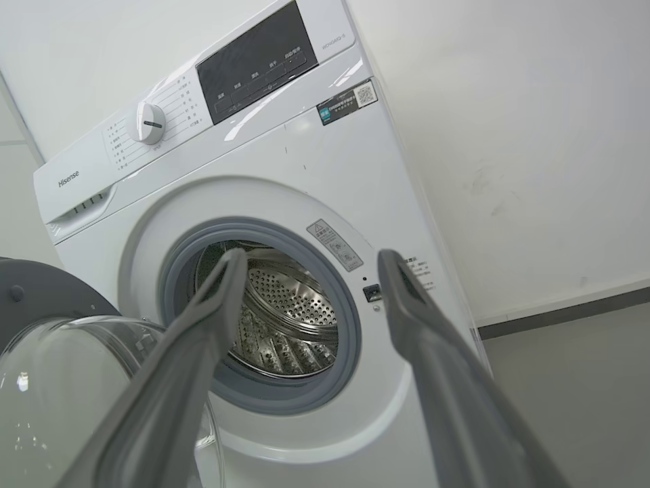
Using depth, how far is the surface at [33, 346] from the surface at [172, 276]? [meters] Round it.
0.24 meters
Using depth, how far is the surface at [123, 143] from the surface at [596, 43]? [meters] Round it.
1.00 meters
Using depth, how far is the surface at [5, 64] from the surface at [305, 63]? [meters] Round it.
1.55 meters
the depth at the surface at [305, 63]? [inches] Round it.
15 inches
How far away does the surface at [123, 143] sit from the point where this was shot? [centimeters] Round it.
48 centimeters
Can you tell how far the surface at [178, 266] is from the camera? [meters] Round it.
0.53 meters
